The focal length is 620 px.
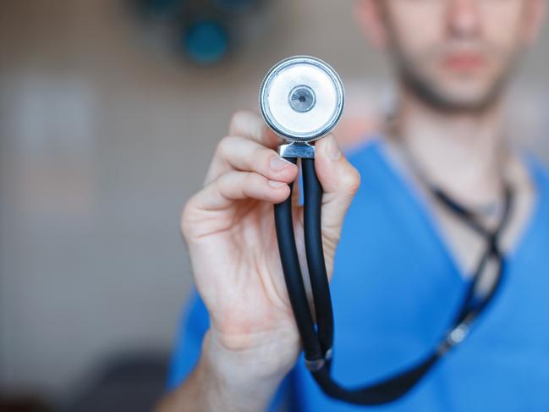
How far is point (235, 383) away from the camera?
453 mm

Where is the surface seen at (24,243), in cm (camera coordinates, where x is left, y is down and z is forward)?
(73, 11, 180)

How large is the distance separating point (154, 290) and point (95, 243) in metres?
0.22

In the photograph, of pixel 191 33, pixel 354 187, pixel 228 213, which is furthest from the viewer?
pixel 191 33

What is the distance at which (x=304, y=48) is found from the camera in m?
1.68

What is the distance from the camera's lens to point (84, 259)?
180 centimetres

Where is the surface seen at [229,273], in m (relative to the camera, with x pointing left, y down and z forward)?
(0.03, 0.05, 0.44)

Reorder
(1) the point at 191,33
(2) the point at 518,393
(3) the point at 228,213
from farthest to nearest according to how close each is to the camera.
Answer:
(1) the point at 191,33, (2) the point at 518,393, (3) the point at 228,213

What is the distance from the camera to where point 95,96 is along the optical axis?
1762mm

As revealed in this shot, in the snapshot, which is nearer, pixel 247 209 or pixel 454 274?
pixel 247 209

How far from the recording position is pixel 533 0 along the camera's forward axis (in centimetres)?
76

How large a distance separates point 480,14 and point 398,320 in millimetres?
340

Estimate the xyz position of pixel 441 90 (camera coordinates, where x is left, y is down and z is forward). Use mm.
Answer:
(-196, -135, 725)

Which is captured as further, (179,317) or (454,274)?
(179,317)

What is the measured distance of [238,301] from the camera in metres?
0.44

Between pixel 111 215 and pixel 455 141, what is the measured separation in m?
1.24

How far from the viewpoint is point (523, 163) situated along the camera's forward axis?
813mm

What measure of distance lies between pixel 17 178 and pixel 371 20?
4.24 ft

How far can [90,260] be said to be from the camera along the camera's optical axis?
1804mm

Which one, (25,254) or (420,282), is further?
(25,254)

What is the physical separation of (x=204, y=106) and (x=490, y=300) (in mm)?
1287

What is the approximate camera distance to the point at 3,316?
1.81 meters

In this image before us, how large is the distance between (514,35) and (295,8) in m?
1.06
